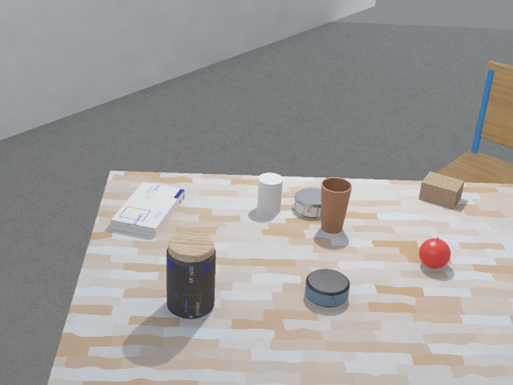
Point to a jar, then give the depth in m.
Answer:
(191, 274), 1.382 m

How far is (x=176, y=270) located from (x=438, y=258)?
1.793 feet

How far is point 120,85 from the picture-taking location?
4654 mm

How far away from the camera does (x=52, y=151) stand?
403.7 cm

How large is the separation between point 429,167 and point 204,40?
1.81 meters

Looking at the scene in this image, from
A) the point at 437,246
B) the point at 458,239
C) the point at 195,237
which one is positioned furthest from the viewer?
the point at 458,239

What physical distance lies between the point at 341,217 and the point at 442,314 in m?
0.32

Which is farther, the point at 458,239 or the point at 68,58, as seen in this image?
the point at 68,58

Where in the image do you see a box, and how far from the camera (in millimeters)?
(147, 209), 1720 millimeters

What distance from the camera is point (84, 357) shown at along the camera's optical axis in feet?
4.38

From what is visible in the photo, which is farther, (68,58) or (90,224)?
(68,58)

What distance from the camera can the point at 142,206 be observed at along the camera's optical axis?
68.12 inches

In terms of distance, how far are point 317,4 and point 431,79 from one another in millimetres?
1241

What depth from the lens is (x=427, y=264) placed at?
159.9 centimetres

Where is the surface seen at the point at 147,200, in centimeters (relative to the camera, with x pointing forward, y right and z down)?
(175.5, -24.6, 1.7)

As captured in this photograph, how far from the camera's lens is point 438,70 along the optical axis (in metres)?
5.35

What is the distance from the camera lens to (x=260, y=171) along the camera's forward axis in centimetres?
396.0

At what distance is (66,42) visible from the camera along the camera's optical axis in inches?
166.37

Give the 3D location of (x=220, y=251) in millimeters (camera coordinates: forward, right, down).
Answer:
(1635, -76, 123)
